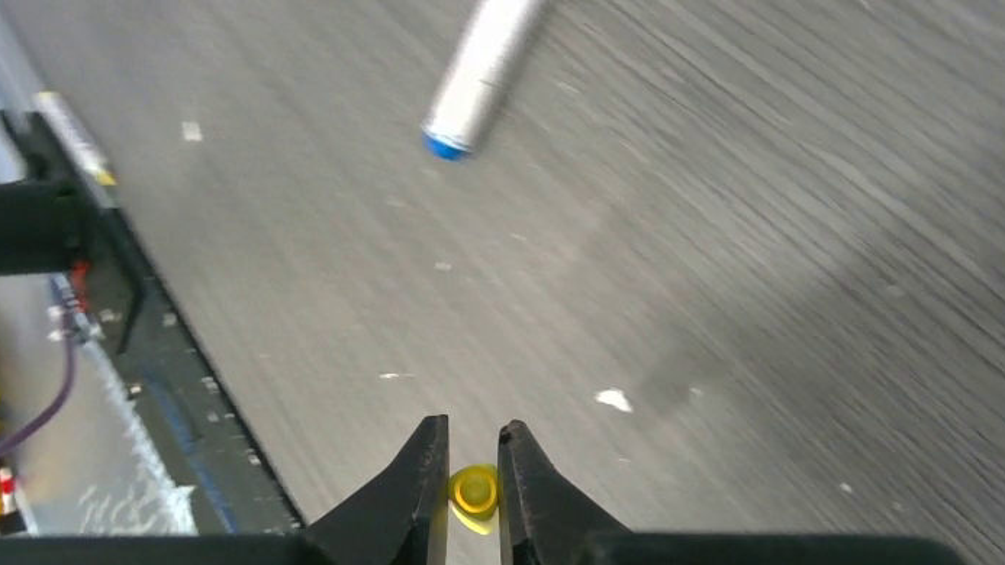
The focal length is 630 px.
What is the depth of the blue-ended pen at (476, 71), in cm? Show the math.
Physical size ≈ 1.9 cm
Edge pixels: (452, 60), (506, 85)
Apparent size = √((506 − 452)² + (85 − 60)²) = 60 px
Distance = focal length × physical size ÷ apparent size = 630 × 1.9 ÷ 60 = 19.9 cm
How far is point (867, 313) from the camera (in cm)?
14.9
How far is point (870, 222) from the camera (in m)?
0.146
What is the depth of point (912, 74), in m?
0.135
